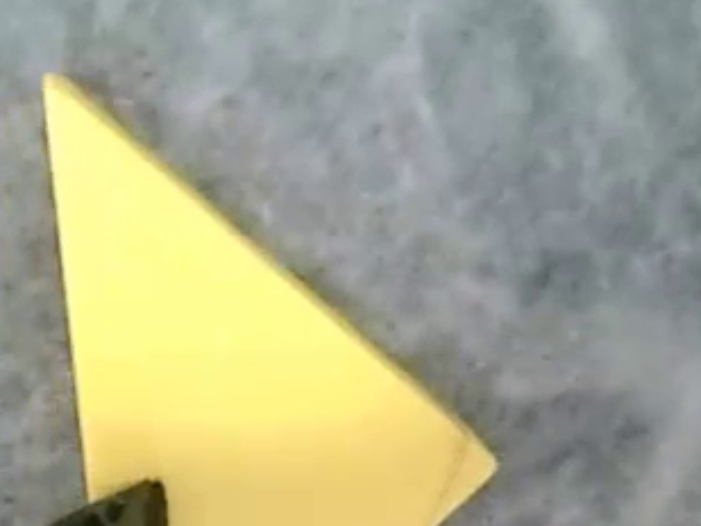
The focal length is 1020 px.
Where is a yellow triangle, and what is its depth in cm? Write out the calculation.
Pixel: (307, 463)
Opposite edges: (83, 440), (430, 400)
Span in pixels = √((430 − 83)² + (440 − 400)²) = 349 px
Real span ≈ 4.2 cm
Distance = focal length × real span ÷ span in pixels = 1020 × 4.2 ÷ 349 = 12.3 cm
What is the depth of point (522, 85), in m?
0.11
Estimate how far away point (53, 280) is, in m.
0.12
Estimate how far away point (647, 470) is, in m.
0.14
